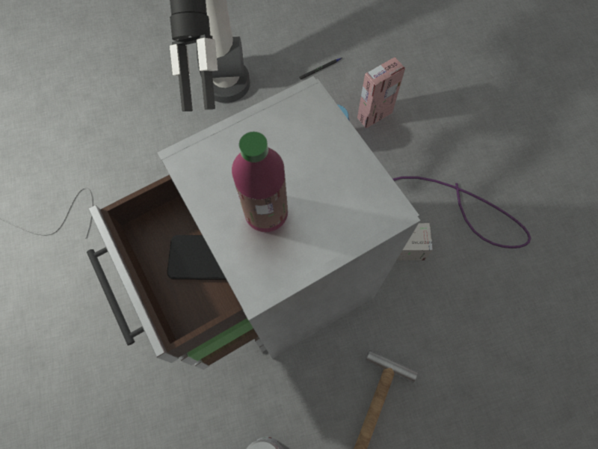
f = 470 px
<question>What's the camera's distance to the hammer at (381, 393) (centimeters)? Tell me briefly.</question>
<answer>The hammer at (381, 393) sits about 99.2 cm away.</answer>
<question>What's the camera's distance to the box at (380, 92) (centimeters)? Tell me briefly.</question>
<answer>The box at (380, 92) sits about 113.8 cm away.</answer>
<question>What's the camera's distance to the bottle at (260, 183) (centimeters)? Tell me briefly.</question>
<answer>The bottle at (260, 183) sits about 52.4 cm away.</answer>
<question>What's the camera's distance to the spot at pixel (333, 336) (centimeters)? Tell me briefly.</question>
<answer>The spot at pixel (333, 336) sits about 106.2 cm away.</answer>
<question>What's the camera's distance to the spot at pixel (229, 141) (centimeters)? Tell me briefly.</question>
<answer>The spot at pixel (229, 141) sits about 70.4 cm away.</answer>
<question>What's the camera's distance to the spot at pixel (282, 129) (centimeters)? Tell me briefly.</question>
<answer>The spot at pixel (282, 129) sits about 71.1 cm away.</answer>
